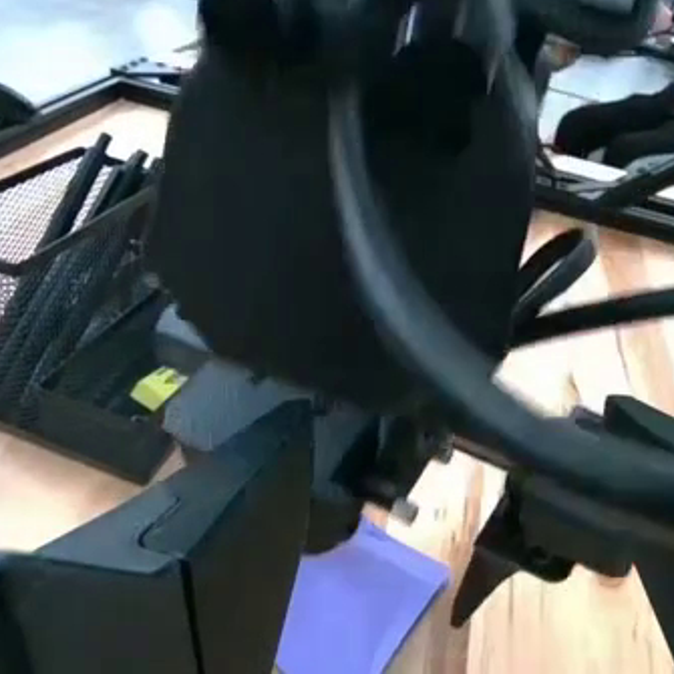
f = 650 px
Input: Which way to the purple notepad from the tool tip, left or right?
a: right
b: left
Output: b
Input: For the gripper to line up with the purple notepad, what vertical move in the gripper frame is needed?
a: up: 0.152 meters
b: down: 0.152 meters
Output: b
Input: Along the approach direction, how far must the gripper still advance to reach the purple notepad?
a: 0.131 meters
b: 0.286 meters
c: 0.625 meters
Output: a
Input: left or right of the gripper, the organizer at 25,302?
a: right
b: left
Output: b
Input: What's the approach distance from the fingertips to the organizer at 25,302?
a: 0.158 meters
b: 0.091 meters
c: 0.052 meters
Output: a
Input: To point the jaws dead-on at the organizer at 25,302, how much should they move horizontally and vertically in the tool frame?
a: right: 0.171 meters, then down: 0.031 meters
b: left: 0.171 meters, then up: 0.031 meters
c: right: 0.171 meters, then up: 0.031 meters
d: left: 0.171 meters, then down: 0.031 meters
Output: d
